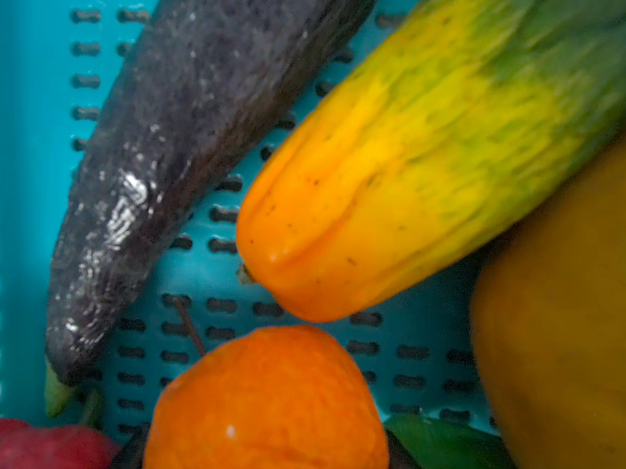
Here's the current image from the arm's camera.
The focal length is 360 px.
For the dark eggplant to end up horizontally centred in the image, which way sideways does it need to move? Right
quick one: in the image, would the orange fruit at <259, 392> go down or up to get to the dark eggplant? Up
